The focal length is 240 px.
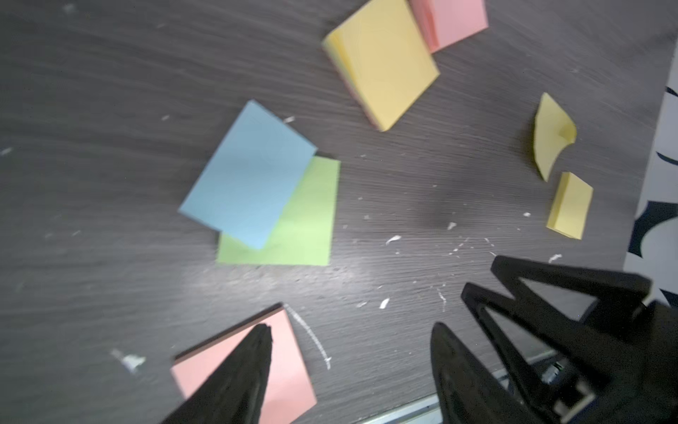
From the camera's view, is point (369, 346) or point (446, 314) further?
point (446, 314)

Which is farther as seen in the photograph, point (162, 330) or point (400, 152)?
point (400, 152)

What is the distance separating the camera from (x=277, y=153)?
0.515ft

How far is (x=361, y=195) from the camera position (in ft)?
0.660

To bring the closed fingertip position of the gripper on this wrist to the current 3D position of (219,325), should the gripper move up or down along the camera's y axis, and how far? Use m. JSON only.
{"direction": "down", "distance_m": 0.030}

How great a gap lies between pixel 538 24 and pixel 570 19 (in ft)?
0.227

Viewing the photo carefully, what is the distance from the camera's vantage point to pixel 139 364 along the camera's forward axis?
15.1cm

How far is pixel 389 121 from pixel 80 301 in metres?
0.223

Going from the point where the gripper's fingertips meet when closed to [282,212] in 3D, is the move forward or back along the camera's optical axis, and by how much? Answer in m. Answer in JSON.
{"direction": "forward", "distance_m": 0.070}

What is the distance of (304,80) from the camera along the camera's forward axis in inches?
6.64

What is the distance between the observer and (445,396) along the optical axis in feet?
0.271

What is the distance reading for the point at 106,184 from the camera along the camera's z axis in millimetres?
132

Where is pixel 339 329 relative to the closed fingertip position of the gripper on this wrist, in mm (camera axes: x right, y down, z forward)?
(-5, 54, 116)

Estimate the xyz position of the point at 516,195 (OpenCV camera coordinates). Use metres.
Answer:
(0.210, -0.010, 0.292)

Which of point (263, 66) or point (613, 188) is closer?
point (263, 66)

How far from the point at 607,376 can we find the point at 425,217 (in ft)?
0.491

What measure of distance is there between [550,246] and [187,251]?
0.445 m

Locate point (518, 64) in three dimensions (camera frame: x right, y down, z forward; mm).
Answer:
(190, -144, 260)

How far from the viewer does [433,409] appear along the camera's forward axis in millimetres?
280

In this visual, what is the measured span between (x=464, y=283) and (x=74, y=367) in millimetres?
324

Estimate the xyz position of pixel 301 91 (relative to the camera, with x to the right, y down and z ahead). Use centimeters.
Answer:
(-3.1, -7.5, 16.9)

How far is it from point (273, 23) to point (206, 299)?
0.179 m

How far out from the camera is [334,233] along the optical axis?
19.6 centimetres

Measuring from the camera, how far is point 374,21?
0.173 metres

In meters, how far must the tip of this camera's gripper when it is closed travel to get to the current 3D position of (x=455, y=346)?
0.041

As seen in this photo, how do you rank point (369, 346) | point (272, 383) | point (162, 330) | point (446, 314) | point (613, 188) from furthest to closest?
point (613, 188), point (446, 314), point (369, 346), point (272, 383), point (162, 330)

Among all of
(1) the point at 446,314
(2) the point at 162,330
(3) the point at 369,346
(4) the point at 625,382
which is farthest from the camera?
(1) the point at 446,314
